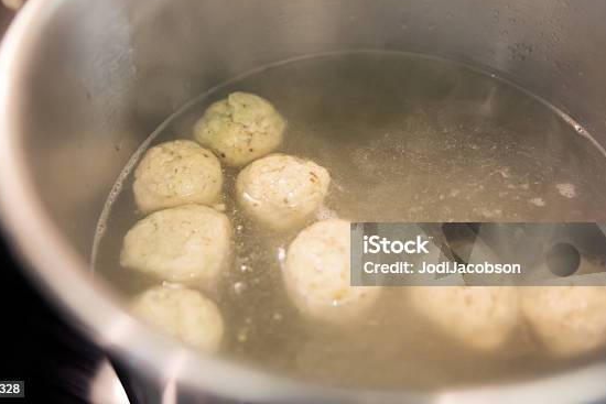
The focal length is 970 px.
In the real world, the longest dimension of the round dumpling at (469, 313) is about 0.04 m.
